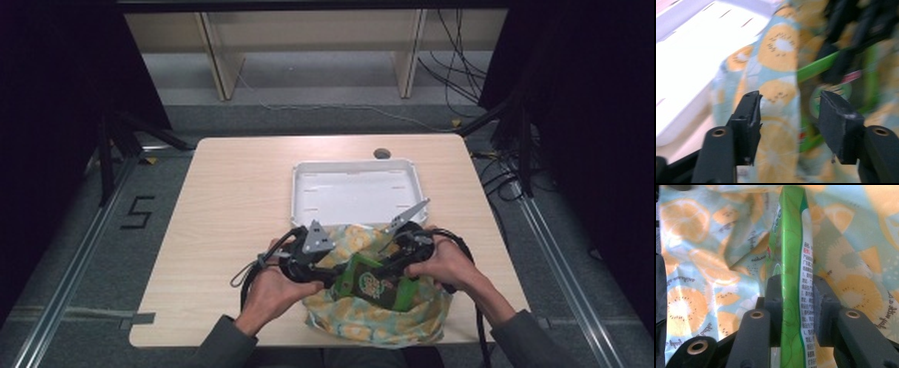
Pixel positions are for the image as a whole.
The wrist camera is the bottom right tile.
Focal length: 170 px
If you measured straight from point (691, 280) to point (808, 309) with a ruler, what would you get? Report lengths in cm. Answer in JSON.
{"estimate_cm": 13.6}
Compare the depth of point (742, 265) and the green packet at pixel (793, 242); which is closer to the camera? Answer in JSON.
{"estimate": "green packet at pixel (793, 242)"}
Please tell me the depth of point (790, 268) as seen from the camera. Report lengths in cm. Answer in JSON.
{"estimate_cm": 8.0}
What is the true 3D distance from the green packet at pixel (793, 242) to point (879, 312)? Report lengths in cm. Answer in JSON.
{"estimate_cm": 10.0}
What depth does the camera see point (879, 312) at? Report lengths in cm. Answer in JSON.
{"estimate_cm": 13.1}
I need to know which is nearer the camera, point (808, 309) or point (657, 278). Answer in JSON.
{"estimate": "point (808, 309)"}
